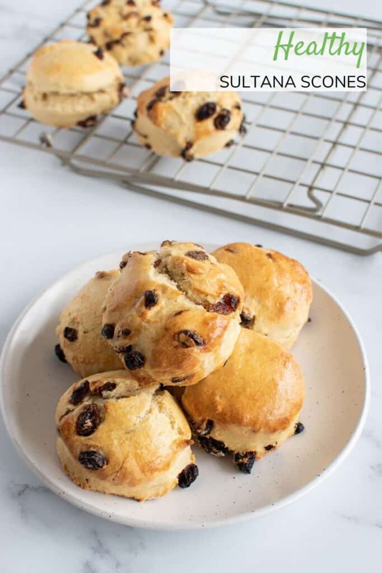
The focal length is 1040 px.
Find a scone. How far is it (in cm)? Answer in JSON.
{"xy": [173, 314], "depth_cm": 47.8}
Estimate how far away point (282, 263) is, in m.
0.548
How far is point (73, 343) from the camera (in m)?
0.520
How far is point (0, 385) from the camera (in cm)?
51.5
